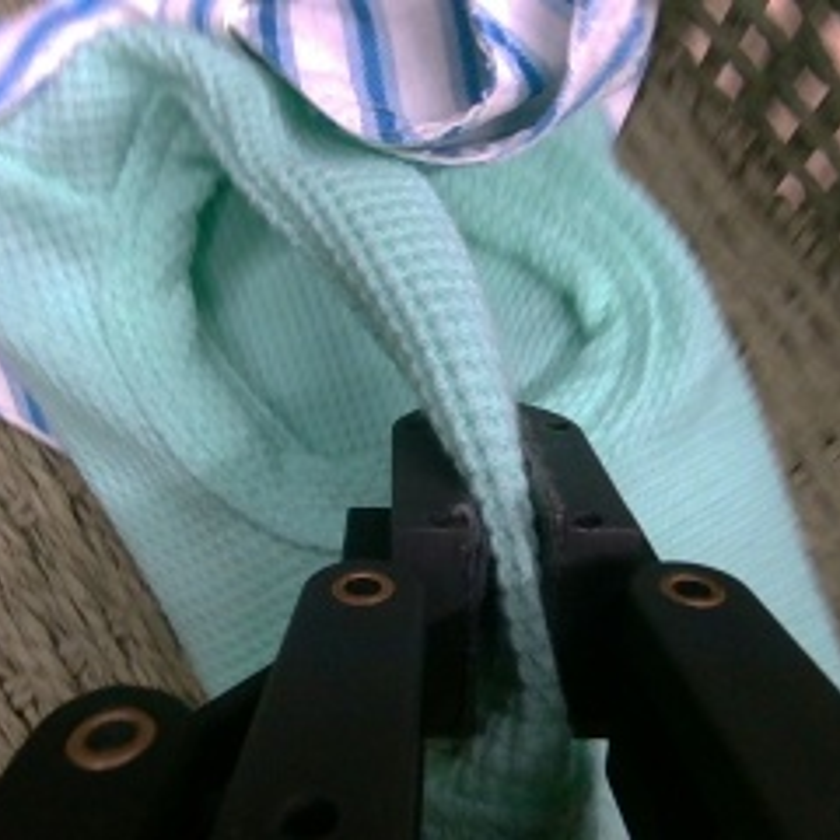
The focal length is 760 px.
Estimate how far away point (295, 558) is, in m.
0.115
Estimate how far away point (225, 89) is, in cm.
10.8
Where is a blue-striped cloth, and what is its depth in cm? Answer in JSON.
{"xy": [446, 78], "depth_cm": 13.3}
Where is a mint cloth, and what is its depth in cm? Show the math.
Position in the image: (246, 288)
Edges: (156, 584), (668, 229)
Span in pixels = sqrt((668 - 156)**2 + (584 - 229)**2) = 623 px
Real span ~ 10.4 cm
Depth = focal length * real span / span in pixels = 760 * 10.4 / 623 = 12.7 cm
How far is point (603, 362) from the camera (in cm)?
12.6
